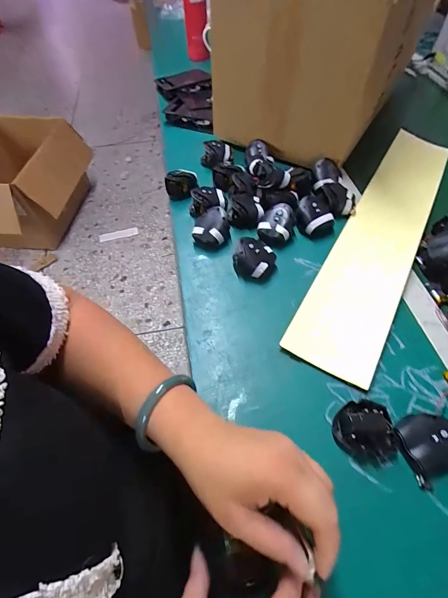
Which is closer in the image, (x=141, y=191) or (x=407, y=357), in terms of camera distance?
(x=407, y=357)

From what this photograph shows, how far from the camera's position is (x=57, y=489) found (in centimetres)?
24.4

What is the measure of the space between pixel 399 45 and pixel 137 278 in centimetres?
118.3

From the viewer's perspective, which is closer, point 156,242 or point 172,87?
point 172,87

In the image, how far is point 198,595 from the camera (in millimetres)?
239

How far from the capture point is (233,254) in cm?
47.3

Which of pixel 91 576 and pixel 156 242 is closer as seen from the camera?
pixel 91 576

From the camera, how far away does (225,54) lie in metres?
0.522

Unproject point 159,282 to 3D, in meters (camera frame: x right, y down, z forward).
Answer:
(-0.292, -0.074, 1.388)

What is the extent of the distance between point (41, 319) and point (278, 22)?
0.554 meters

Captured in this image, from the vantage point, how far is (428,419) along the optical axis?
12.50 inches

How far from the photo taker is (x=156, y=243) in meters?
1.510

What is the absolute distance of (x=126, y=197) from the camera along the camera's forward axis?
1.749 meters

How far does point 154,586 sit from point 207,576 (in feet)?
0.141

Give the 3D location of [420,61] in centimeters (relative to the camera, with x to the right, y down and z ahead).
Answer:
(50.6, -61.3, 79.1)

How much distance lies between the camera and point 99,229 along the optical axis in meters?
1.609

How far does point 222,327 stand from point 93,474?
21.3cm

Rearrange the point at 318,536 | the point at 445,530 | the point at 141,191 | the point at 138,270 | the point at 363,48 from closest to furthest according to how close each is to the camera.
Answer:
the point at 318,536
the point at 445,530
the point at 363,48
the point at 138,270
the point at 141,191

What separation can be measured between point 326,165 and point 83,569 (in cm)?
57.2

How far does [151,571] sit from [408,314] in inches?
15.14

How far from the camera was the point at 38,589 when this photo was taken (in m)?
0.156

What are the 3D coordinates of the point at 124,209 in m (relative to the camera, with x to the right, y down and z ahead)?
(-0.548, -0.489, 1.687)

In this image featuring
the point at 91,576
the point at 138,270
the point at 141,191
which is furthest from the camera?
the point at 141,191
